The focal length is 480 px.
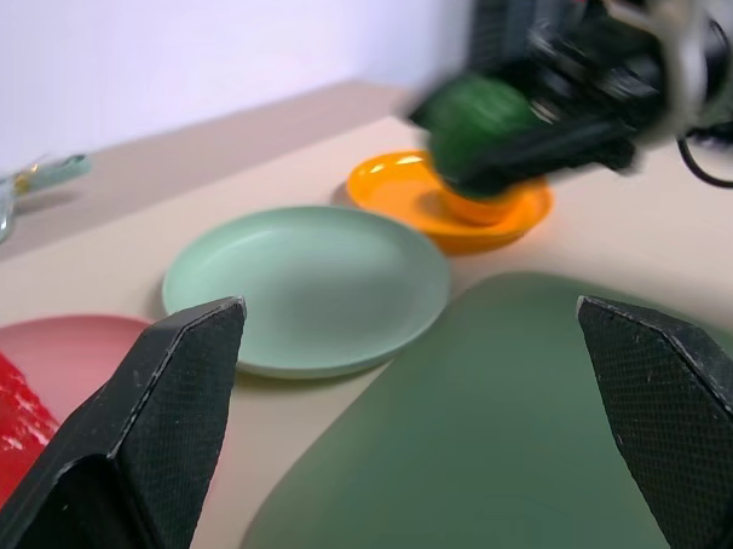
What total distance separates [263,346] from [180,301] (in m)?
0.069

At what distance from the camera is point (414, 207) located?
45.1 cm

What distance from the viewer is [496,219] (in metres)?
0.420

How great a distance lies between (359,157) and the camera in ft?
1.846

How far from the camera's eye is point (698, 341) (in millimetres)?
70

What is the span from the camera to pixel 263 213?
389 millimetres

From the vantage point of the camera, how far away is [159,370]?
0.066 metres

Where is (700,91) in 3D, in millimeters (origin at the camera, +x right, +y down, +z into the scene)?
(143, -79, 200)

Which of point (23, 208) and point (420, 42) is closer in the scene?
point (23, 208)

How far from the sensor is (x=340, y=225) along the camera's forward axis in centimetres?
39.9

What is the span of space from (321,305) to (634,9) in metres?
0.234

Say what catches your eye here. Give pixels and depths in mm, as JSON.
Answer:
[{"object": "orange plate", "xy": [400, 180], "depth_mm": 501}]

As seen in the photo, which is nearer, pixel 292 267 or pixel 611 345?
pixel 611 345

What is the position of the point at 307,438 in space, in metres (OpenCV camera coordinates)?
(-0.029, 0.082, 0.239)

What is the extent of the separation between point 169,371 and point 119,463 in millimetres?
15

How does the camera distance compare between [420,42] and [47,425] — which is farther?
[420,42]

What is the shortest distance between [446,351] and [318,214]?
0.173 metres

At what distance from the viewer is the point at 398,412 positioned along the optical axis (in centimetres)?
25.2
